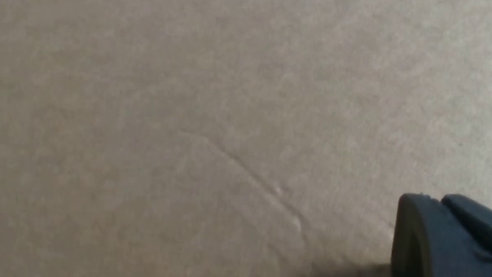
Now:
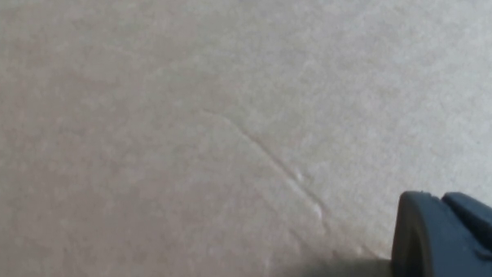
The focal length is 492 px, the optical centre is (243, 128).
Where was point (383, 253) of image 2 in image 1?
[364, 263]
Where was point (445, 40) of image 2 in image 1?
[424, 43]
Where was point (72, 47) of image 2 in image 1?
[51, 79]
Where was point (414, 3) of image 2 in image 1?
[392, 9]
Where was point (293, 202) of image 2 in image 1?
[272, 217]
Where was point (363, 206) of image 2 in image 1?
[343, 216]
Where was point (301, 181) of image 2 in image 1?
[280, 194]
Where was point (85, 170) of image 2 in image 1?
[64, 199]
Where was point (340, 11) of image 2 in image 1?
[318, 23]
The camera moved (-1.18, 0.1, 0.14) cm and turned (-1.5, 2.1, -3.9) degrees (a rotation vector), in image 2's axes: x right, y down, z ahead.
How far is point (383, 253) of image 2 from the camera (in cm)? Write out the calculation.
In image 1: (364, 263)
Lens distortion: small
Without the rotation = (364, 263) rotated by (1.5, -2.1, 3.9) degrees = (335, 255)
Shift in x = 335 - 383 = -48 px
Pixels from centre = 335 - 243 = 92 px
Depth = (focal length * move right - pixels from centre * move ahead) / shift = (492 * (-1.18) - 92 * 0.14) / (-48) = (-580.56 - 12.88) / (-48) = -593.44 / (-48) = 12.4 cm
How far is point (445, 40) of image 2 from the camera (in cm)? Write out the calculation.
In image 1: (424, 43)
Lens distortion: small
Without the rotation = (424, 43) rotated by (1.5, -2.1, 3.9) degrees = (410, 43)
Shift in x = 410 - 445 = -35 px
Pixels from centre = 410 - 243 = 167 px
Depth = (focal length * move right - pixels from centre * move ahead) / shift = (492 * (-1.18) - 167 * 0.14) / (-35) = (-580.56 - 23.38) / (-35) = -603.94 / (-35) = 17.3 cm
